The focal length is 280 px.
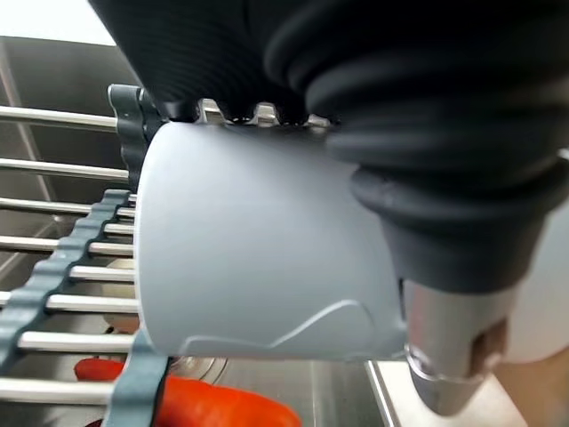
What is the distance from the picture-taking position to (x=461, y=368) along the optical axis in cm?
6.7

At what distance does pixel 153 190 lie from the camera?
0.072 m

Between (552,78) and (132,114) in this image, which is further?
(132,114)

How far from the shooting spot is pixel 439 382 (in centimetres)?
7.0

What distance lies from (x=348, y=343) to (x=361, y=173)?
48 mm

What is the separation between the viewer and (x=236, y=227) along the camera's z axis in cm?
7.1

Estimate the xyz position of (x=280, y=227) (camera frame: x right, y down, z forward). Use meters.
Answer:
(-0.003, -0.001, 0.071)

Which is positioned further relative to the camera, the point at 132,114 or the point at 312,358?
the point at 132,114

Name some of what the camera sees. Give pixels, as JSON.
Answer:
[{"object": "orange utensil", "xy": [212, 406]}, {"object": "white cup", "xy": [268, 240]}]

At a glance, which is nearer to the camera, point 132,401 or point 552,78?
point 552,78

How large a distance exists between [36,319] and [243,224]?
131 mm

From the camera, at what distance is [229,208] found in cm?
7.1

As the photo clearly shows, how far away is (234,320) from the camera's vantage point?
76 millimetres

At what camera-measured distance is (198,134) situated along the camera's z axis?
78 mm

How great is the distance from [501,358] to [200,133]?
0.320 ft

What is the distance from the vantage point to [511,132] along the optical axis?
0.150ft

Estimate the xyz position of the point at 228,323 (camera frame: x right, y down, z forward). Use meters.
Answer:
(-0.017, 0.026, 0.076)

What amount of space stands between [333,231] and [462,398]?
0.055 m
